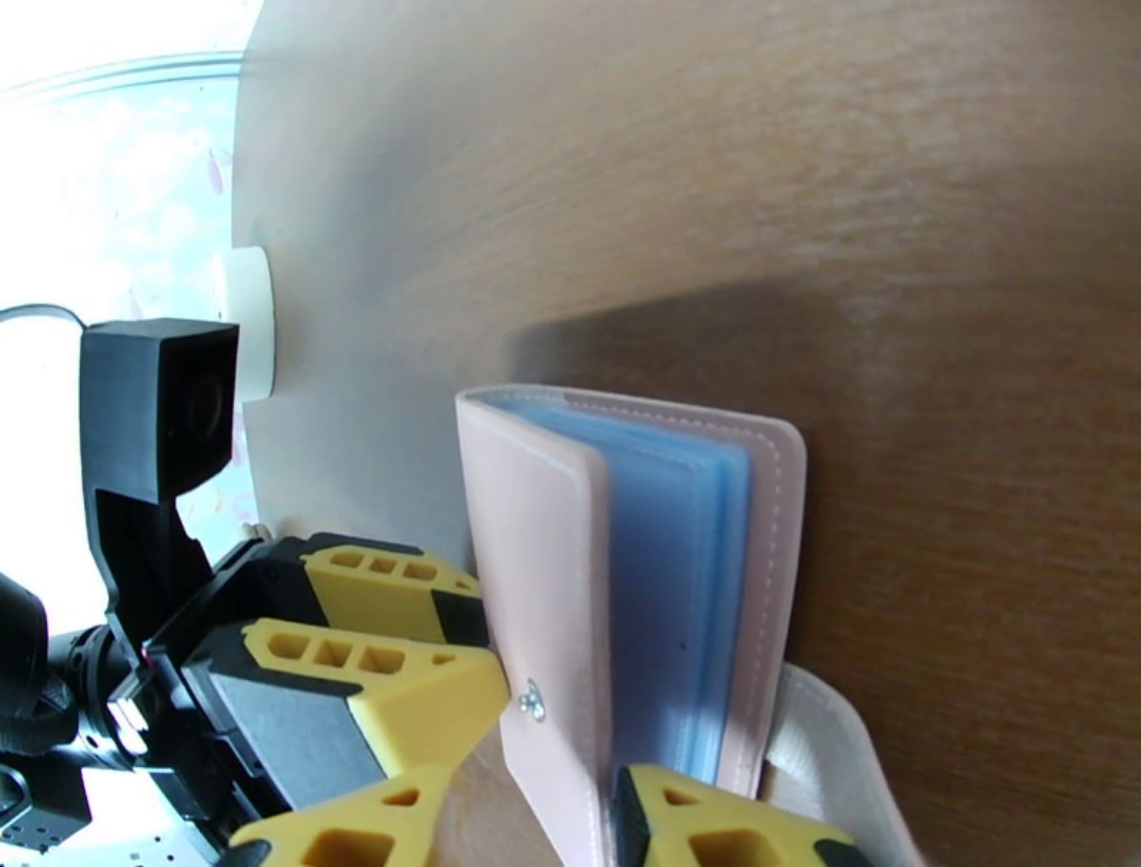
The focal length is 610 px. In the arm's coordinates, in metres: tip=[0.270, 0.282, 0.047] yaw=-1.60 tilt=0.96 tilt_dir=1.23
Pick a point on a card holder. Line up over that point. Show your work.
Card holder: at (576, 492)
Where the gripper would land: (598, 761)
Offset right in the picture: about -0.001 m
Offset up in the picture: about 0.047 m
Picture right, in the arm's axes = (cos(yaw), sin(yaw)) = (cos(-1.60), sin(-1.60)) = (-0.029, -1.000)
Picture up, in the arm's axes = (-sin(yaw), cos(yaw)) = (1.000, -0.029)
Move = offset right * picture right + offset up * picture up = -0.001 * (-0.029, -1.000) + 0.047 * (1.000, -0.029) = (0.047, 0.000) m
Goal = tip + move = (0.270, 0.282) + (0.047, 0.000) = (0.317, 0.282) m
Length of the move = sqrt(0.047^2 + 0.000^2) = 0.047 m
Lined up before the move (within 0.02 m)? 0.047 >= 0.02, so no
